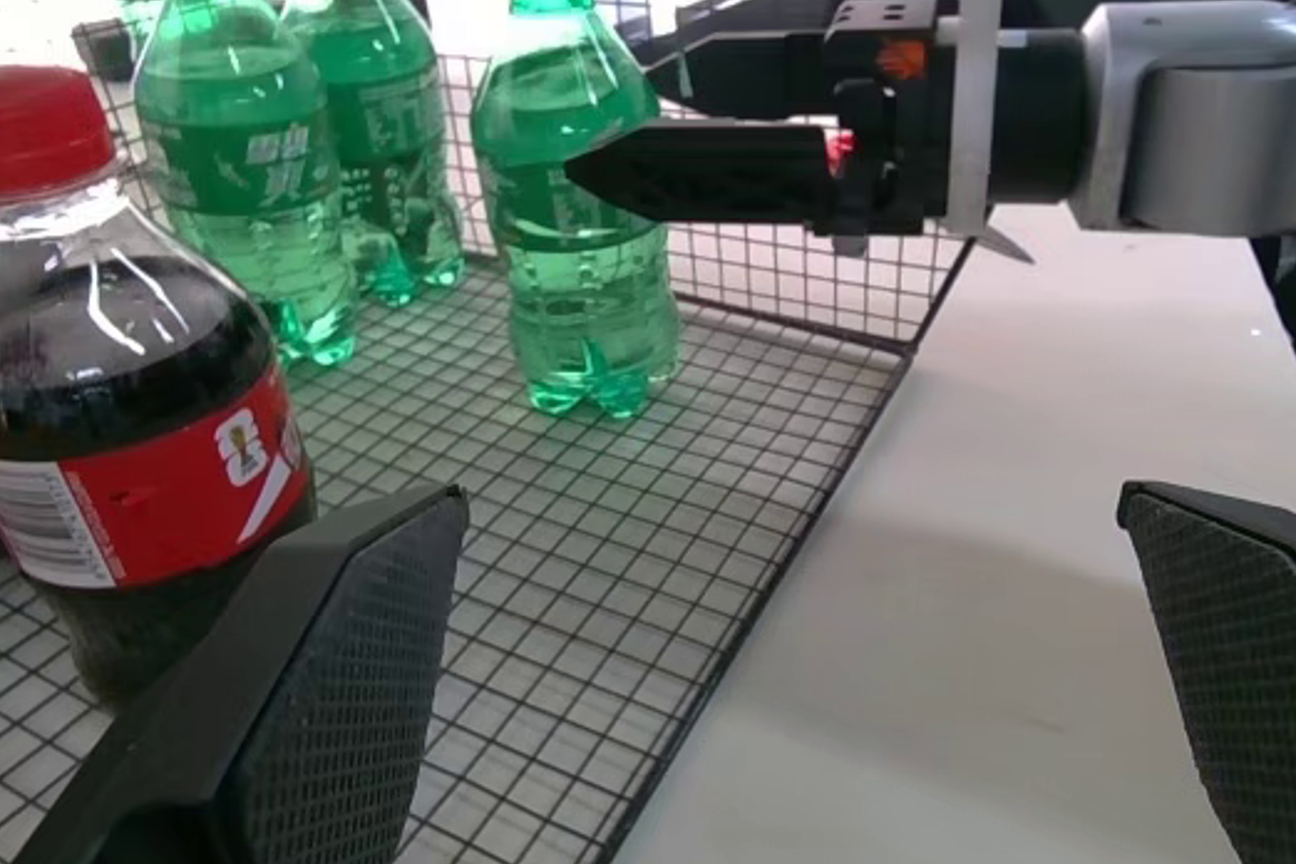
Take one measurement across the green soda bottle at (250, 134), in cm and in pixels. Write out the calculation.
True span ≈ 6.1 cm
Edges: (149, 153), (327, 121)
Apparent span = sqrt((327 - 149)^2 + (153 - 121)^2) = 181 px
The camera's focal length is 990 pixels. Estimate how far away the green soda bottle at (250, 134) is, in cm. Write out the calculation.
Distance from the camera = focal length * true span / apparent span = 990 * 6.1 / 181 = 33.4 cm
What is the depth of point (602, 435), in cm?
35.8
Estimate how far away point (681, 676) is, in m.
0.267
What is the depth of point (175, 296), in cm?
19.7
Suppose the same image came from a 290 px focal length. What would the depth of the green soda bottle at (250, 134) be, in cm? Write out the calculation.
Distance from the camera = focal length * true span / apparent span = 290 * 6.1 / 181 = 9.8 cm
